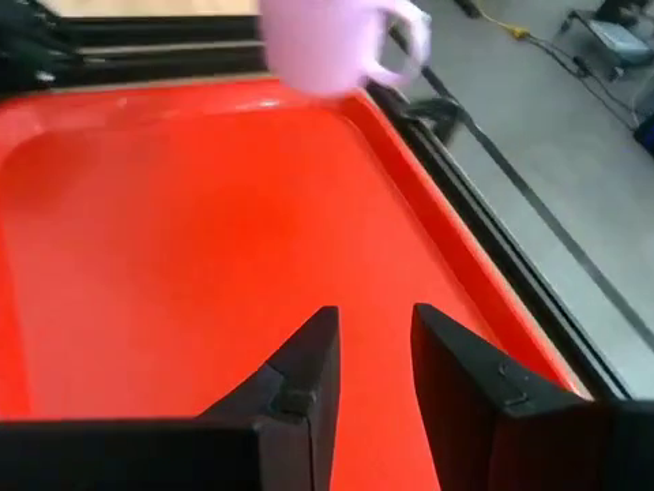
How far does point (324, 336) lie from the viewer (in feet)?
0.283

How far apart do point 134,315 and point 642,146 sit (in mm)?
2797

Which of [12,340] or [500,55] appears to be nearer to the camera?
[12,340]

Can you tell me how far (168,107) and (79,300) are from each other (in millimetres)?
191

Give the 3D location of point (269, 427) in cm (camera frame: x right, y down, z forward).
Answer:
(-0.5, 1.7, 4.0)

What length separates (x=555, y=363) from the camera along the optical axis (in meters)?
0.335

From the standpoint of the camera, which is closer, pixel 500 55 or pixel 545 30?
pixel 500 55

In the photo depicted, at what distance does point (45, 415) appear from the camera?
247 millimetres

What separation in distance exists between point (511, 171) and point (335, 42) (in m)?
1.838

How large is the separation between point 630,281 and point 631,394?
5.549 feet

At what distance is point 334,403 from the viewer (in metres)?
0.085

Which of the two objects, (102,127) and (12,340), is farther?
(102,127)

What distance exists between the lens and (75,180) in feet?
1.096

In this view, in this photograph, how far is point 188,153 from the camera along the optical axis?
0.378m

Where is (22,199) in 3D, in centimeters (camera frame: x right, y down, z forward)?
(-21.6, -3.2, 31.4)

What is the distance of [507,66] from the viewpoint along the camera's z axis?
2.423 metres

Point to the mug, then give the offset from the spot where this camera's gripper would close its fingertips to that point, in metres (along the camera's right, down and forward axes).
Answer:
(330, 42), offset (-0.010, -0.146, 0.170)

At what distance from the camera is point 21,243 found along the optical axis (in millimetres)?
297
